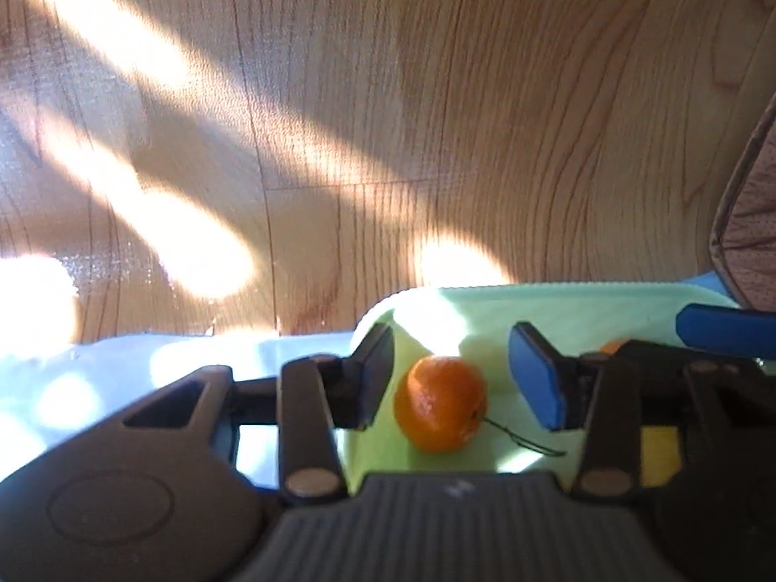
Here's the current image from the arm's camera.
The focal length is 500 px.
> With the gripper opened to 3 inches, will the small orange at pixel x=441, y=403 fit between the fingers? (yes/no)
yes
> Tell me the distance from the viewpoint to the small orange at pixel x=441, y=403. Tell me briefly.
Estimated at 6.7 inches.
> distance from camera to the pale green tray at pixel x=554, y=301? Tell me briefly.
8.0 inches or so.
